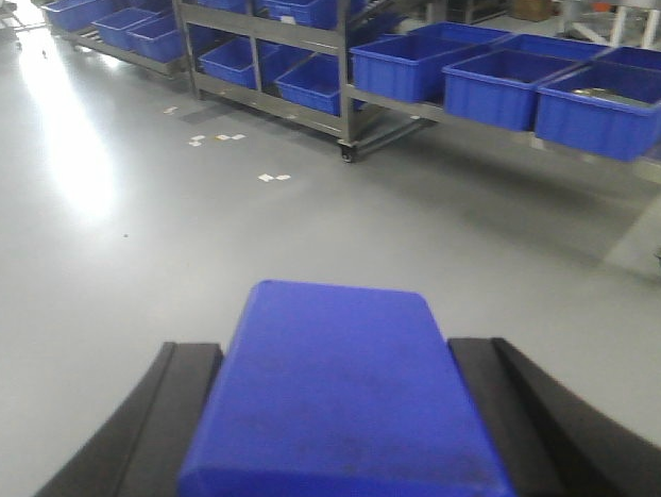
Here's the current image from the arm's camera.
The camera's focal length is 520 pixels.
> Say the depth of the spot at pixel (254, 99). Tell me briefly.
Its depth is about 2.90 meters.
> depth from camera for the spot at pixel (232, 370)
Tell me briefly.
Roughly 0.10 meters.
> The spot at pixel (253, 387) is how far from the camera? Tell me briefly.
About 0.09 meters.
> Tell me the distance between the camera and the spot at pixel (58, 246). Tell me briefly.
I'd say 2.02 meters.
